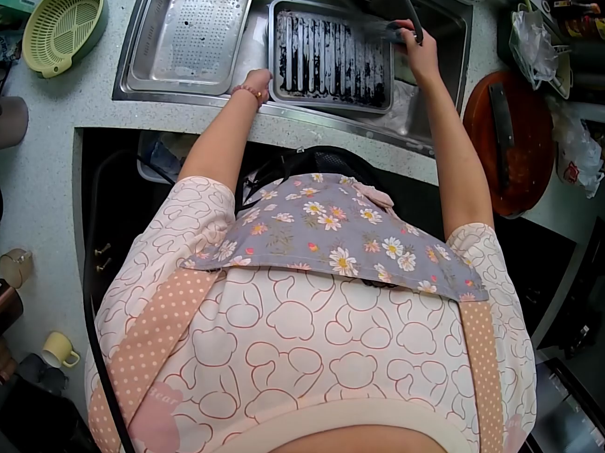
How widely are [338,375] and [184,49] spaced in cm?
71.2

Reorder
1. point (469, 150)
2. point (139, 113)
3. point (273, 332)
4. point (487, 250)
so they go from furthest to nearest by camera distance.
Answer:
point (139, 113)
point (469, 150)
point (487, 250)
point (273, 332)

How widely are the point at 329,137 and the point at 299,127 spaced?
6.7cm

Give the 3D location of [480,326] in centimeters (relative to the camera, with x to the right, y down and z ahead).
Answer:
(14.4, 7.8, 18.7)

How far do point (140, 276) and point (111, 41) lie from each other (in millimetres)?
565

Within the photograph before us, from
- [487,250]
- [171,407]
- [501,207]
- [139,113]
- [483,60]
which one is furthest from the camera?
[501,207]

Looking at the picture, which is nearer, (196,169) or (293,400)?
(293,400)

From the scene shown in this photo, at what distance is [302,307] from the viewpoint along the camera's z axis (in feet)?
0.594

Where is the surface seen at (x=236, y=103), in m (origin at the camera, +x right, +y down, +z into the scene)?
(-0.105, -0.203, 0.429)

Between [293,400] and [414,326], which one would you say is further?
[414,326]

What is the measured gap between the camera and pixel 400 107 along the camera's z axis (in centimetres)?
75.7

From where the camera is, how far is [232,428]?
0.125 meters

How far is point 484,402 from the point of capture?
5.97 inches

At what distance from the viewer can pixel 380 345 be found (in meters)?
0.176

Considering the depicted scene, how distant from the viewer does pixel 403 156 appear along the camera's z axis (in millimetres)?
603

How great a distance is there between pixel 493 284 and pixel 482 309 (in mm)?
97

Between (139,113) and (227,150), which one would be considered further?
(139,113)

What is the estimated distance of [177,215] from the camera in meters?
0.263

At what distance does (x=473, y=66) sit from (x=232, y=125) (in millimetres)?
613

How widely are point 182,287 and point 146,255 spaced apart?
0.067 metres

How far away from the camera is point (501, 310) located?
23.5cm

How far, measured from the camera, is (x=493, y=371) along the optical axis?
168 mm

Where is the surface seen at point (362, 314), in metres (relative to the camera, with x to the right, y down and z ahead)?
(0.042, 0.061, 0.191)
